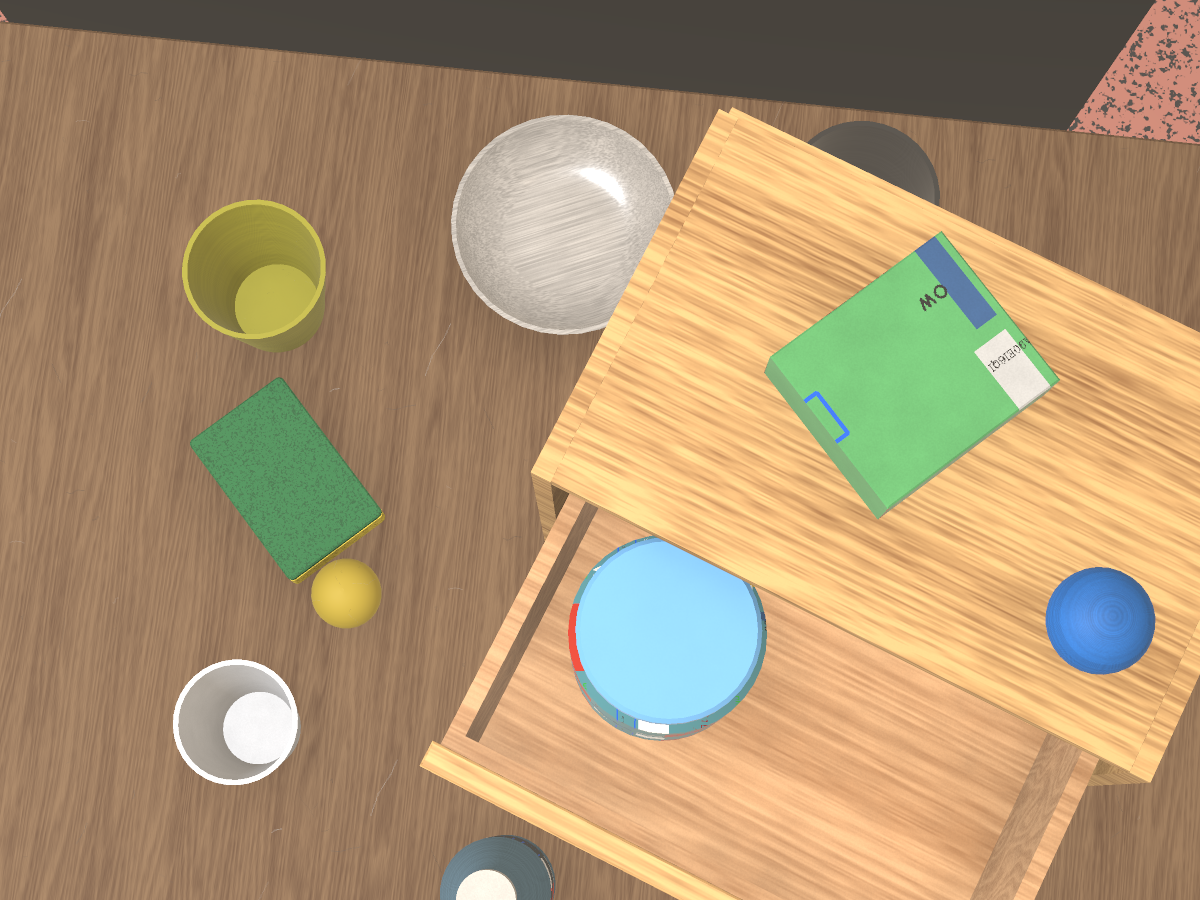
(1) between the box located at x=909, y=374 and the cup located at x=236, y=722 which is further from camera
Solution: the cup
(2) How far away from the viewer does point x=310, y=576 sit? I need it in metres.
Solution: 1.31 m
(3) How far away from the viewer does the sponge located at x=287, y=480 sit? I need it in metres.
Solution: 1.29 m
